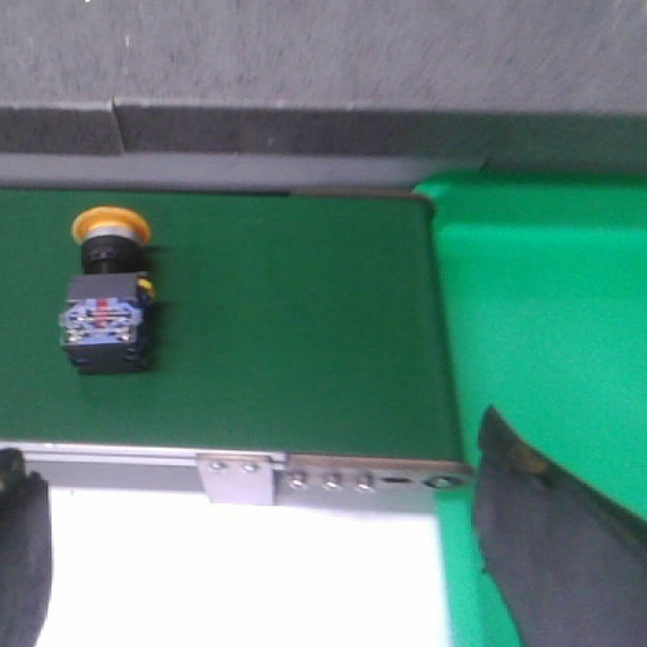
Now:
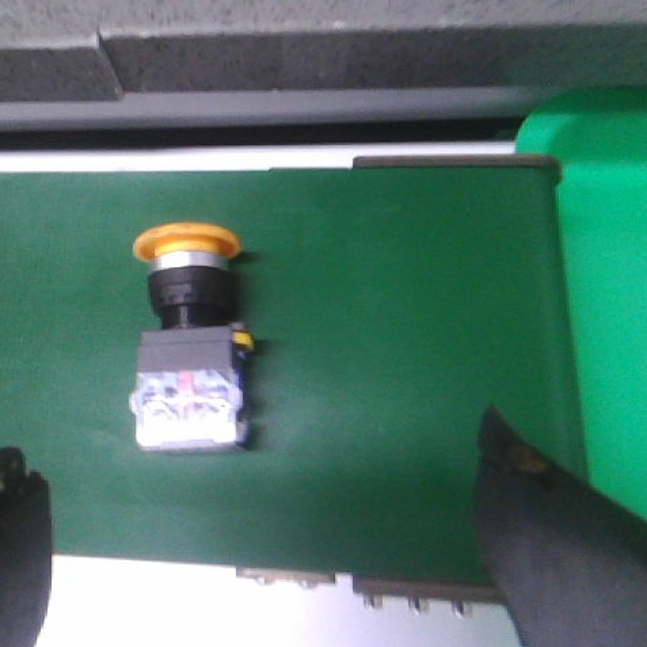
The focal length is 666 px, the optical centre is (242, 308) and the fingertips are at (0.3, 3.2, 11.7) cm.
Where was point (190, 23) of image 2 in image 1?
[178, 98]
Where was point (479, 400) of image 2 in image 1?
[354, 352]
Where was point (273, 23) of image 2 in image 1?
[235, 100]
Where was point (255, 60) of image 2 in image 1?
[222, 128]
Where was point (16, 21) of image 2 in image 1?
[54, 91]
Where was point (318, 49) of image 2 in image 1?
[266, 121]
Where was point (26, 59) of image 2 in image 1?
[58, 117]
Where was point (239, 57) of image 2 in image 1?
[210, 125]
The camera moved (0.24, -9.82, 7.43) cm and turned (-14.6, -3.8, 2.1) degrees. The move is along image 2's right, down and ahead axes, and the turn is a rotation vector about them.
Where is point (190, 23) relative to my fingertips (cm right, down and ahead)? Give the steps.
Same point in image 1: (178, 98)
Lens distortion: small
With the camera's turn undone = (178, 98) rotated by (14.6, 3.8, -2.1) degrees = (205, -106)
Shift in y = -106 - 23 = -129 px
Pixels from centre = -106 - 308 = -414 px
Depth = (focal length * move down - pixels from centre * move ahead) / shift = (666 * (-9.82) - (-414) * 7.43) / (-129) = (-6540.12 - (-3076.02)) / (-129) = -3464.1 / (-129) = 26.9 cm
Right of the camera = (x - centre x) * depth / focal length = (190 - 242) * 26.9 / 666 = -2.1 cm
Down from the camera = (y - centre y) * depth / focal length = (23 - 308) * 26.9 / 666 = -11.5 cm
From the fingertips = (right, down, depth) - fingertips = (-2.1, -11.5, 26.9) - (0.3, 3.2, 11.7) = (-2.4, -14.7, 15.2) cm
Would closing now pinch that exact spot? no
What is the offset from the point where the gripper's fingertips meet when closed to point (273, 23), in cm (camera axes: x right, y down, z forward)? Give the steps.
Same point in image 1: (235, 100)
Lens distortion: small
With the camera's turn undone = (235, 100) rotated by (14.6, 3.8, -2.1) degrees = (269, -108)
Shift in y = -108 - 23 = -131 px
Pixels from centre = -108 - 308 = -416 px
Depth = (focal length * move down - pixels from centre * move ahead) / shift = (666 * (-9.82) - (-416) * 7.43) / (-131) = (-6540.12 - (-3090.88)) / (-131) = -3449.24 / (-131) = 26.3 cm
Right of the camera ≈ 1.2 cm
Down from the camera ≈ -11.1 cm
From the fingertips = (right, down, depth) - fingertips = (1.2, -11.1, 26.3) - (0.3, 3.2, 11.7) = (0.9, -14.3, 14.6) cm
Would closing now pinch that exact spot? no
